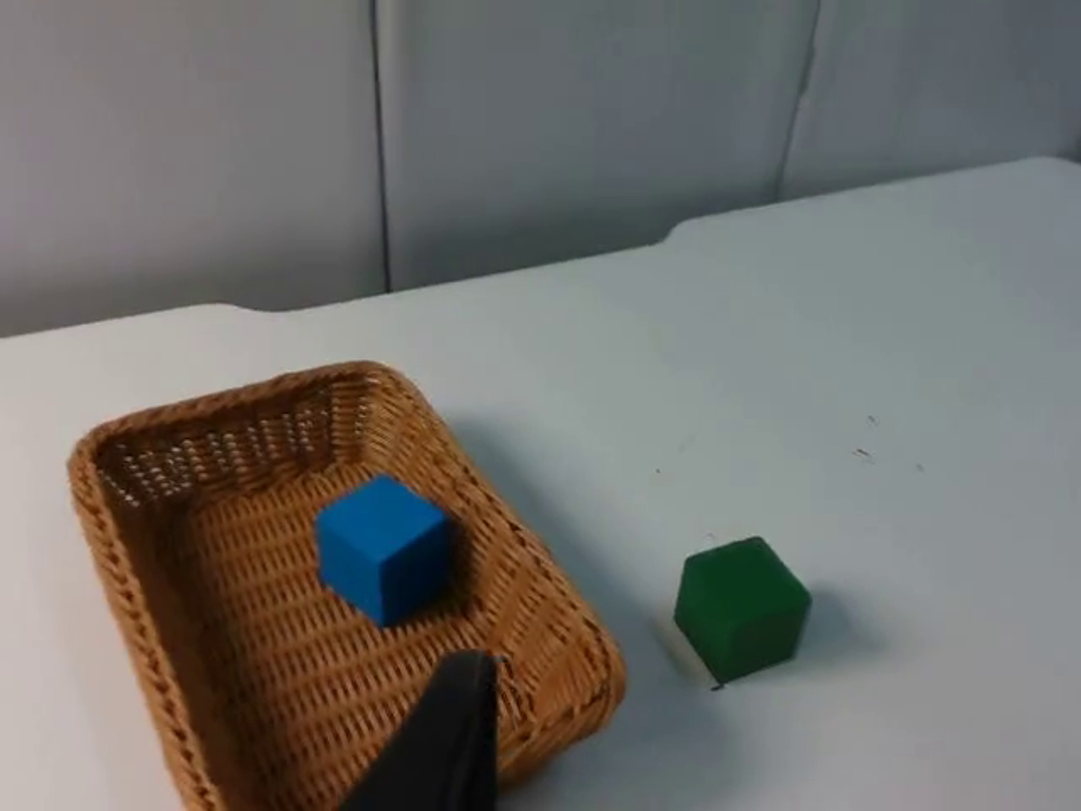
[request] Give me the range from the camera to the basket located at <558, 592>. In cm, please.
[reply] 51.0
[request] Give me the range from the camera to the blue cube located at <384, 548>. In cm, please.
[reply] 52.9
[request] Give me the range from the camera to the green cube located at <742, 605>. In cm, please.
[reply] 53.4
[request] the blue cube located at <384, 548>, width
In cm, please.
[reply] 8.0
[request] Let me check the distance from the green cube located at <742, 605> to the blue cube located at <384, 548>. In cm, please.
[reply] 18.6
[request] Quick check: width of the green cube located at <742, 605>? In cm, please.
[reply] 7.4
